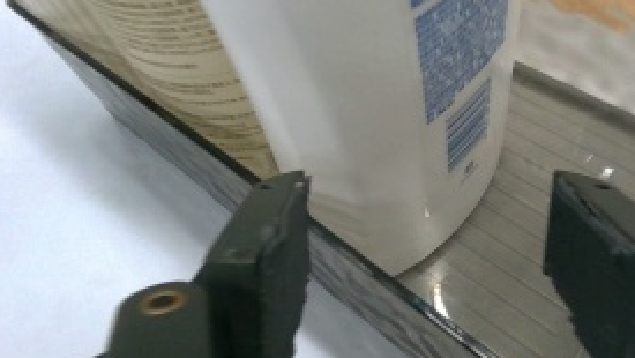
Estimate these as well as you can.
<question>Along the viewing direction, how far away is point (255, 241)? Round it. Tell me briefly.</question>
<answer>Close to 3 inches.</answer>
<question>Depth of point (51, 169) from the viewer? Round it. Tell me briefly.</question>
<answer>11 inches from the camera.</answer>
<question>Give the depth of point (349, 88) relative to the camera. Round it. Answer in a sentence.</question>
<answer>Its depth is about 5 inches.</answer>
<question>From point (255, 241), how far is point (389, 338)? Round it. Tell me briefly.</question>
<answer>approx 5 inches</answer>
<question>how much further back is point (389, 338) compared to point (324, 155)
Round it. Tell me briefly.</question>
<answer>About 2 inches further away.</answer>
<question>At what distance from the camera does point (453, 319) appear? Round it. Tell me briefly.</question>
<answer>7 inches.</answer>
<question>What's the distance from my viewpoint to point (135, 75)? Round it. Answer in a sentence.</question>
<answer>The depth is 7 inches.</answer>
